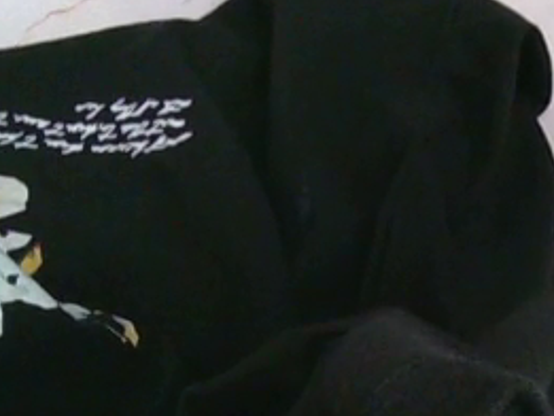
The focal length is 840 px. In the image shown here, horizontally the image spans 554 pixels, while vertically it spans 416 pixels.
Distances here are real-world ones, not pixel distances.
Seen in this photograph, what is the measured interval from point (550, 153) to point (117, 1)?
207 mm

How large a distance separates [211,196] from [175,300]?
4.3cm

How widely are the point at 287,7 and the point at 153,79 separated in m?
0.068

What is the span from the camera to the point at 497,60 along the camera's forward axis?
0.371m

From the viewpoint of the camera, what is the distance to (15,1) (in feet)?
1.271

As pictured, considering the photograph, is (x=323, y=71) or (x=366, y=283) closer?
(x=366, y=283)

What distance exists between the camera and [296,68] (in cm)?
34.5

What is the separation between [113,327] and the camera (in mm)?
255

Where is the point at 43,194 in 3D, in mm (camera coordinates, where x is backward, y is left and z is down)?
(-308, 79, -4)

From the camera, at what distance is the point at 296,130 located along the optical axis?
1.073 feet

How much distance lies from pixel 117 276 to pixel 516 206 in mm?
166

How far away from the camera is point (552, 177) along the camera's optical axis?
363 mm

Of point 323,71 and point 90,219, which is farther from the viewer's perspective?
point 323,71

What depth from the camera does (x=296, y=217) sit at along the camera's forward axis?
1.006 feet

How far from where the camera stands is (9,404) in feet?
0.730

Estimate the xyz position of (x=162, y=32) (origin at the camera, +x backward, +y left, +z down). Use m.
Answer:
(-0.360, 0.045, -0.071)

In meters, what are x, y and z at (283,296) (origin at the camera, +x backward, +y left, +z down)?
(-0.286, -0.003, 0.030)

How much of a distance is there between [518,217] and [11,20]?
0.229 meters

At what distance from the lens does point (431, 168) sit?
1.083 ft

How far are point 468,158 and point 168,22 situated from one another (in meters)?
0.138
